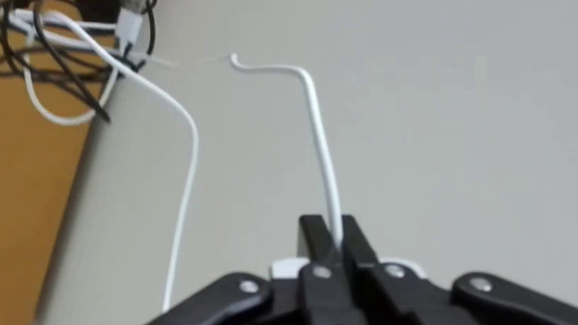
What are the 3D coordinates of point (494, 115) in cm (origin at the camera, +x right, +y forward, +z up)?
(12.9, 35.0, 2.9)

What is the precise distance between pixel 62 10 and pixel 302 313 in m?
0.557

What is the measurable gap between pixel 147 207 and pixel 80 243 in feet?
0.544

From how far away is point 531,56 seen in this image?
0.339 metres

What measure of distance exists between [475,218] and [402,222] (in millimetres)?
52

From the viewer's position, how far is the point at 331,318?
0.100 meters

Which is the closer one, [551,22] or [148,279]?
[551,22]

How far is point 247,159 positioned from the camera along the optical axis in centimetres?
50.4

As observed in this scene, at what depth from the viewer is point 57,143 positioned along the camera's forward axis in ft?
2.073

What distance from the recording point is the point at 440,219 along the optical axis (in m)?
0.369

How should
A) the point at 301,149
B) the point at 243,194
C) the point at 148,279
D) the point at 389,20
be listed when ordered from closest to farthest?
the point at 389,20, the point at 301,149, the point at 243,194, the point at 148,279

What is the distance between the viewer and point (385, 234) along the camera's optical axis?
0.396 metres

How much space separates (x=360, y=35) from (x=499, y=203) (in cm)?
16.5

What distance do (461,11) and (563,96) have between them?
8.8 cm

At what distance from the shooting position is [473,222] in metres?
0.355

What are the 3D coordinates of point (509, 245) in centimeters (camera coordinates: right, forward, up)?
(13.6, 34.0, -5.3)

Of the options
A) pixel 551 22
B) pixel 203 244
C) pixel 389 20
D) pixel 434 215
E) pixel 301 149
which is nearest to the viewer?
pixel 551 22

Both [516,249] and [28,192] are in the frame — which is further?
[28,192]

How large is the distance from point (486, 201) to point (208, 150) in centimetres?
28.8

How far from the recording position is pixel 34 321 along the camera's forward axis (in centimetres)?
78.0

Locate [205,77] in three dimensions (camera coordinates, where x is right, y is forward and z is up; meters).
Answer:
(-0.090, 0.553, 0.090)

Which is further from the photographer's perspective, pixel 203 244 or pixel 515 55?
pixel 203 244

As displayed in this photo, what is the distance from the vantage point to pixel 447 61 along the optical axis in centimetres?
37.3
